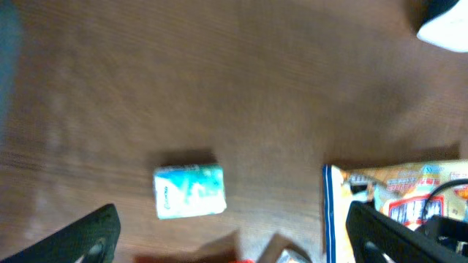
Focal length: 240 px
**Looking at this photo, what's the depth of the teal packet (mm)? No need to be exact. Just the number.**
257

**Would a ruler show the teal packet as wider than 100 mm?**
nope

